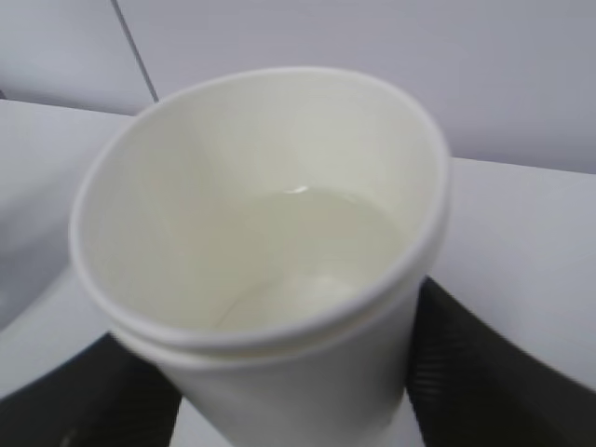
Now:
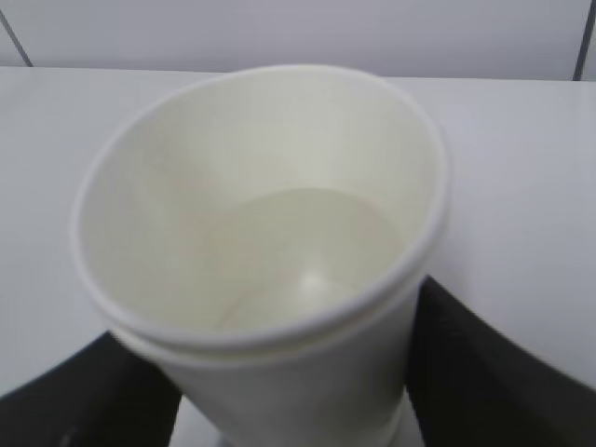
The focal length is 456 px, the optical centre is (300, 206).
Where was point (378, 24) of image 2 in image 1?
[496, 111]
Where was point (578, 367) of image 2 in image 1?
out of view
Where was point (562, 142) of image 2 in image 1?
out of view
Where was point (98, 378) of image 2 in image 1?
on the gripper
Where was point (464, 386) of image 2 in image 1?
on the gripper
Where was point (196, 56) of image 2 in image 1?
hidden
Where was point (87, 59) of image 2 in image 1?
hidden
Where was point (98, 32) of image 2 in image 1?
hidden
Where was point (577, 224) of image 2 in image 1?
out of view
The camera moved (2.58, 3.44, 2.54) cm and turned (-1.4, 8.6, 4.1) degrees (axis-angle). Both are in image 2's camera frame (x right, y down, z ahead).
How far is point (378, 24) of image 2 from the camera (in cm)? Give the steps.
Same point in image 1: (496, 111)
Lens distortion: small
Without the rotation = (496, 111) rotated by (1.4, -8.6, -4.1) degrees = (413, 93)
Parallax in y = 93 − 24 = 69 px
Pixels from centre = 93 − 206 = -113 px
Depth = (focal length × move down − pixels from centre × move ahead) / parallax = (456 × 3.44 − (-113) × 2.54) / 69 = (1568.64 − (-287.02)) / 69 = 1855.66 / 69 = 26.9 cm
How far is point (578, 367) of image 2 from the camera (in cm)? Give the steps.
Same point in image 1: out of view, so can't triangulate
Depth ≈ 13.6 cm
